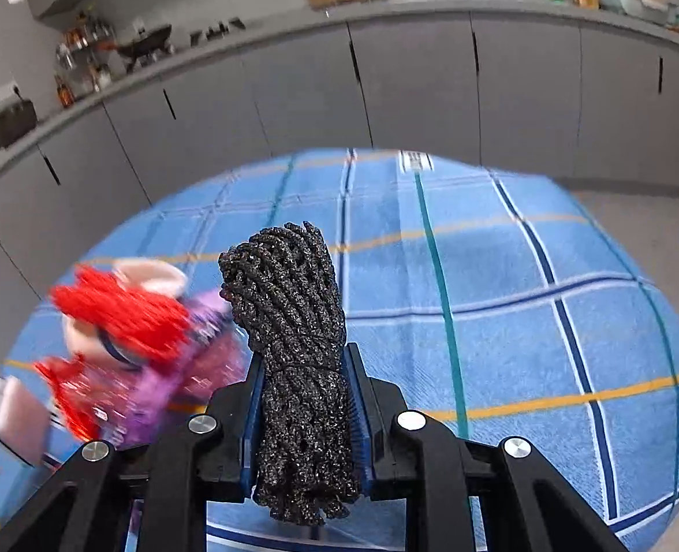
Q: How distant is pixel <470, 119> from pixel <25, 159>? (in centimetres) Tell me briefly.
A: distance from pixel <25, 159> to pixel <470, 119> is roughly 177.9 centimetres
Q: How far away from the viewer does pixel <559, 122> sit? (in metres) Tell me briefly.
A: In this image, the depth of pixel <559, 122> is roughly 1.086 metres.
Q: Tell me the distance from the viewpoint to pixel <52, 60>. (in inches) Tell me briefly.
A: The camera sees pixel <52, 60> at a depth of 53.0 inches.
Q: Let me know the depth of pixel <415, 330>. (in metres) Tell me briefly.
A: Pixel <415, 330> lies at roughly 0.232 metres from the camera.
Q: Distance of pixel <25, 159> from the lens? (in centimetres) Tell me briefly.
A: Relative to the camera, pixel <25, 159> sits at a depth of 96.7 centimetres.
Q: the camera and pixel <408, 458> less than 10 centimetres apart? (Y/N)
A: Y.
